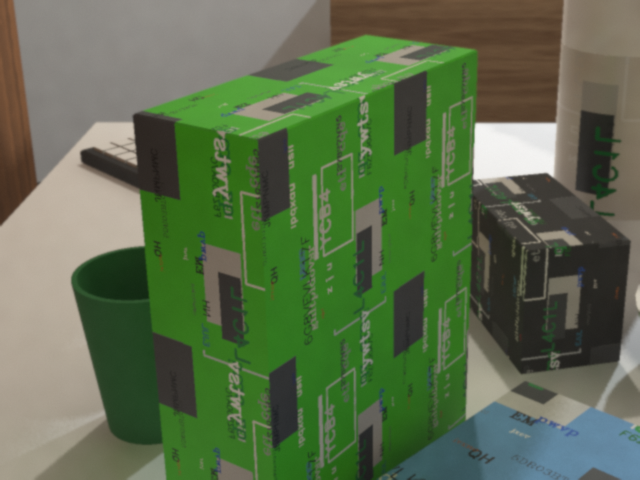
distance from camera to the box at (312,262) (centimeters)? 44.7 centimeters
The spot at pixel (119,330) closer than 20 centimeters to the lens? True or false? False
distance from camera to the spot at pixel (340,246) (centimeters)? 46.1 centimeters
